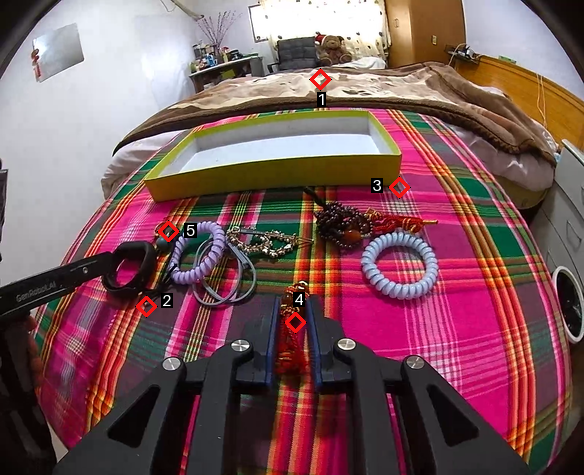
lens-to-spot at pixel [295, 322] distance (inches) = 5
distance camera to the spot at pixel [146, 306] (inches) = 6
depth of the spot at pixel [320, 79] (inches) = 40
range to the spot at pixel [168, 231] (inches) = 7
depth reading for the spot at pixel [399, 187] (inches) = 8
